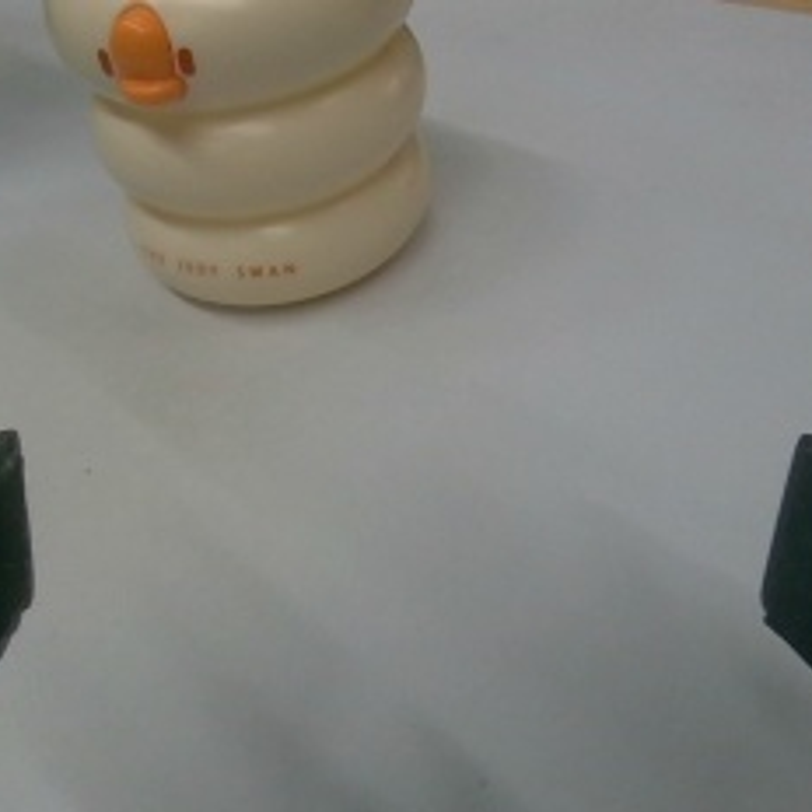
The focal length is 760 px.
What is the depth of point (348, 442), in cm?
20.1
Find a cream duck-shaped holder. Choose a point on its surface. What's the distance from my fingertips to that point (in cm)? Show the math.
Where the fingertips would meet: at (376, 478), depth ≈ 11.2 cm
Cream duck-shaped holder: at (260, 92), depth ≈ 18.5 cm
Ahead = object depth - fingertip depth = 18.5 - 11.2 = 7.3 cm
Right of the fingertips ≈ -2.2 cm
Down from the fingertips ≈ -8.9 cm
Total distance = sqrt(ahead^2 + right^2 + down^2) = sqrt(7.3^2 + (-2.2)^2 + (-8.9)^2) = 11.7 cm
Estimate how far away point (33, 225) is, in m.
0.300
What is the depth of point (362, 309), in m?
0.236
